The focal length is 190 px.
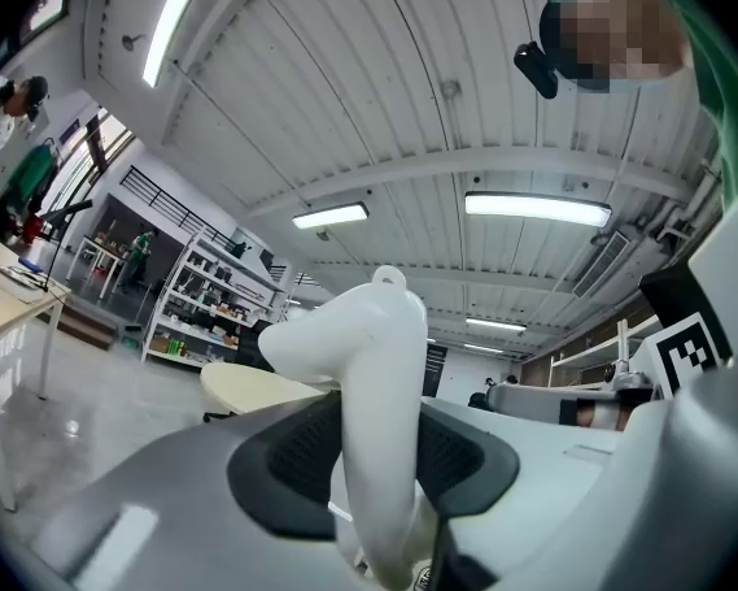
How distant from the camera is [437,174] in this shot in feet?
5.464

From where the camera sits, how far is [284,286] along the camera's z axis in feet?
13.114

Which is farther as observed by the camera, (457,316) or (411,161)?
(457,316)

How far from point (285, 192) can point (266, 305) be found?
6.516 feet

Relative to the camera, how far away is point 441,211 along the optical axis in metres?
2.075

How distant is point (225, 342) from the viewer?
8.567ft

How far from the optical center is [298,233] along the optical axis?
3.539 metres

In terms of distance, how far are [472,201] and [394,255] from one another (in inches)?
75.78

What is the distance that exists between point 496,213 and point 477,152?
1.703 ft

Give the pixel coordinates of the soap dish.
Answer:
(372, 386)

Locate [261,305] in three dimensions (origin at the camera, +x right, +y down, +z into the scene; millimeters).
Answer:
(-1964, 182, 3293)

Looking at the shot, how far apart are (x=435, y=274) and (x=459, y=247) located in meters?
0.697

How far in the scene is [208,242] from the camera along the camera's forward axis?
224.5 centimetres

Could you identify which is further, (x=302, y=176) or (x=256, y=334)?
(x=302, y=176)

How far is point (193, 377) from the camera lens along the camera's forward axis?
214.5cm

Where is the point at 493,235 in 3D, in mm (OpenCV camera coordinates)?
(1512, -734, 2096)

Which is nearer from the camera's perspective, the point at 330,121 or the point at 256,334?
the point at 330,121

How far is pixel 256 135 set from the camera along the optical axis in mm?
1670
